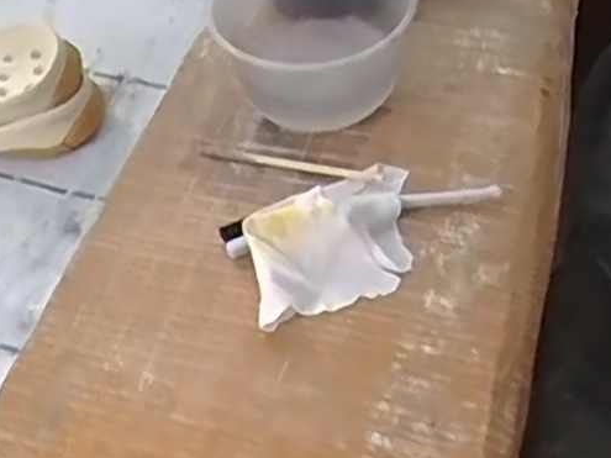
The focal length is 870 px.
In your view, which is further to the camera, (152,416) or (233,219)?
(233,219)

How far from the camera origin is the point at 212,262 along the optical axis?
52.7cm

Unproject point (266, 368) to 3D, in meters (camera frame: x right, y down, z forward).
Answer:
(-0.021, 0.075, 0.476)

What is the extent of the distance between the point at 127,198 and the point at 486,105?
0.821 feet

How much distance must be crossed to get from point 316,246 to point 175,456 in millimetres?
140

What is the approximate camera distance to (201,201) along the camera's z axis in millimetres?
561

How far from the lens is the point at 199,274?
1.716 feet

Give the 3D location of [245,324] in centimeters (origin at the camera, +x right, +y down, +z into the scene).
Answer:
(-3.4, 5.3, 49.7)

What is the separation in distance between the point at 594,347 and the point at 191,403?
78.4 cm

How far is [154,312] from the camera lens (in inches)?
20.01

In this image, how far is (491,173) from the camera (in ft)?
1.849

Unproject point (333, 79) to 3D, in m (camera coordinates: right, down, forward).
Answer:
(0.019, -0.102, 0.587)

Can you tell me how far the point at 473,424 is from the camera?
17.85 inches

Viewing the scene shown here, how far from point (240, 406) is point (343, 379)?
0.184 feet

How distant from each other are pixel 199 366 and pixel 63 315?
9.2 cm

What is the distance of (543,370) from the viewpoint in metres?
1.172

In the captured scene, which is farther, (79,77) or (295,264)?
(79,77)

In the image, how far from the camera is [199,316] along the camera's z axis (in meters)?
0.504

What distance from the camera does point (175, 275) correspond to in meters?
0.525

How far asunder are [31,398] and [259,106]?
235 millimetres

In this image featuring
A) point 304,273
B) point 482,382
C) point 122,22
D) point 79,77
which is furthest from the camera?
point 122,22

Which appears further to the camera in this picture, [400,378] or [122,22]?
[122,22]

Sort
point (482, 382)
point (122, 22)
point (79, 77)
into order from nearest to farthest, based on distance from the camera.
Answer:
point (482, 382)
point (79, 77)
point (122, 22)
